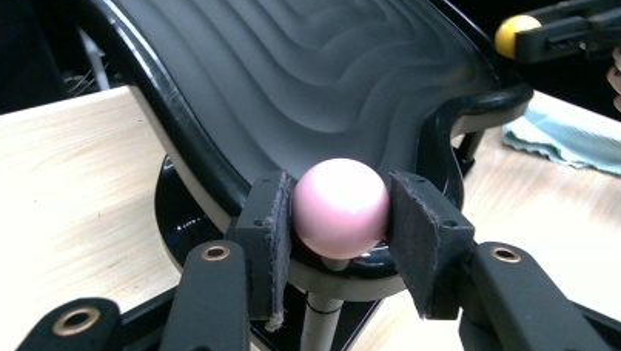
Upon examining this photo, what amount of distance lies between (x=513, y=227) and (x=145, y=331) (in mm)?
304

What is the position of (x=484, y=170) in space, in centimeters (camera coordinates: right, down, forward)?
(17.9, -0.6, 34.3)

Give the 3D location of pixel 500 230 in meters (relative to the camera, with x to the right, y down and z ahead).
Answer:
(0.160, 0.046, 0.282)

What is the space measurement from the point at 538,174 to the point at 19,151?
0.507m

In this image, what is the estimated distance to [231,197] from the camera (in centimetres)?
10.6

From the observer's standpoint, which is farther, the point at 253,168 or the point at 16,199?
the point at 16,199

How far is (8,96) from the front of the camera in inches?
48.02

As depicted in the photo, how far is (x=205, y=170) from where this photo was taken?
4.29 inches

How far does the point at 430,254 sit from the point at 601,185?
1.246 ft

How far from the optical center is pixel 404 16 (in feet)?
0.874

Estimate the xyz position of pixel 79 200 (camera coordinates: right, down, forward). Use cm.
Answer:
(-18.7, 2.1, 26.8)

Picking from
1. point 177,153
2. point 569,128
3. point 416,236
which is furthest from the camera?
point 569,128

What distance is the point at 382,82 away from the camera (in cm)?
21.1

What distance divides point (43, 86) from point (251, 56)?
1.403 m

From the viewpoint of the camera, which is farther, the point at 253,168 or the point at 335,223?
the point at 253,168

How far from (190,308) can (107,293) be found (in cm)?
20.2

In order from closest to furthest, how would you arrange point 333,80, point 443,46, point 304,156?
point 304,156
point 333,80
point 443,46

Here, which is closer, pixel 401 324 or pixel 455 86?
pixel 401 324

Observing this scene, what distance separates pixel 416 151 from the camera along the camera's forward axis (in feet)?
0.609

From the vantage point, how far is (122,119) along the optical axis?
14.20 inches

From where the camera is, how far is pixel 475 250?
0.227 feet

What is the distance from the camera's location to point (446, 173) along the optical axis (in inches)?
6.37

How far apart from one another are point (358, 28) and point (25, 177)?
300 mm
